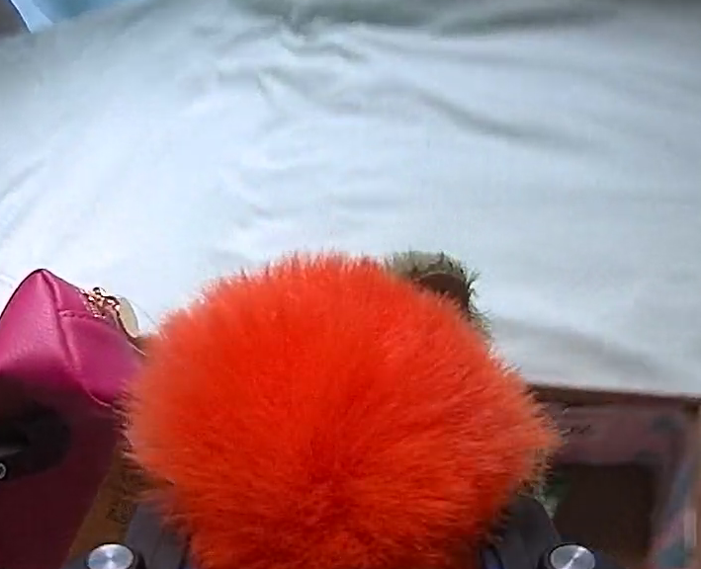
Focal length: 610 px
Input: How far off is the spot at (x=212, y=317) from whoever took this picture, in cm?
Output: It's 10.1 cm away.
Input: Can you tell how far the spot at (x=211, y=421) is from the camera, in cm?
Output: Around 8.9 cm.
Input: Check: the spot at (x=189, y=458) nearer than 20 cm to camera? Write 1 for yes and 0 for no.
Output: 1
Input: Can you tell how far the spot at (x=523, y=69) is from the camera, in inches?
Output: It's 19.0 in away.
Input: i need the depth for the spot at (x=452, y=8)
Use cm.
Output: I'd estimate 53.4 cm.
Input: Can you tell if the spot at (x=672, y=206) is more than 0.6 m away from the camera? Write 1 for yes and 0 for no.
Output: 0
